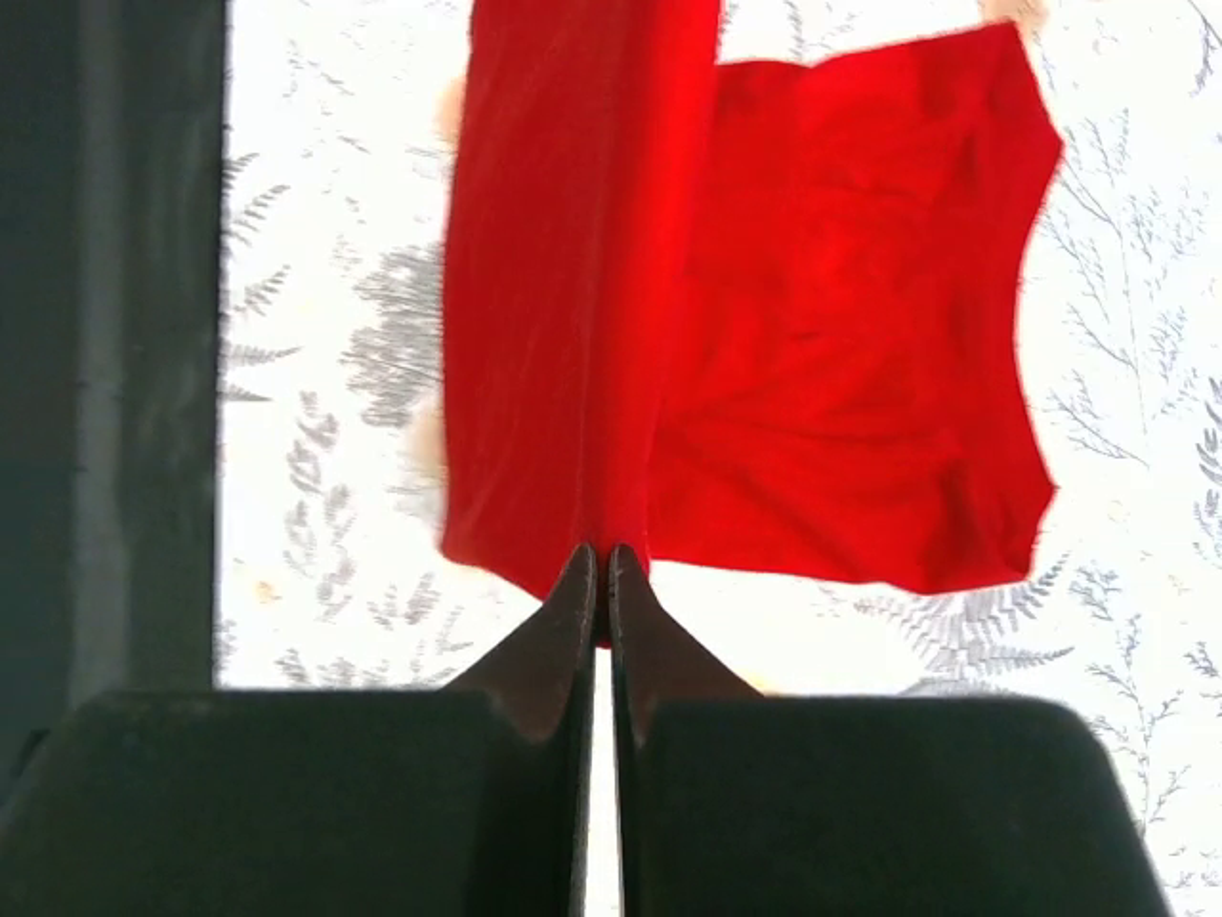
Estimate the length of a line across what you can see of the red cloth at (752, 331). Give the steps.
Real size ≈ 21.9 cm
Edge pixels: (752, 63), (752, 568)
Size in pixels = 568 − 63 = 505 px
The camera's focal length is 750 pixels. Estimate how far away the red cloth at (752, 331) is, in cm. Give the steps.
Depth = focal length × real size ÷ size in pixels = 750 × 21.9 ÷ 505 = 32.5 cm
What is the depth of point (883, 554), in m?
0.326
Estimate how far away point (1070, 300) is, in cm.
32.7
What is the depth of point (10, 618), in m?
0.337
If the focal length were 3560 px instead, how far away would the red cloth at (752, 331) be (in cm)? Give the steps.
Depth = focal length × real size ÷ size in pixels = 3560 × 21.9 ÷ 505 = 154.4 cm
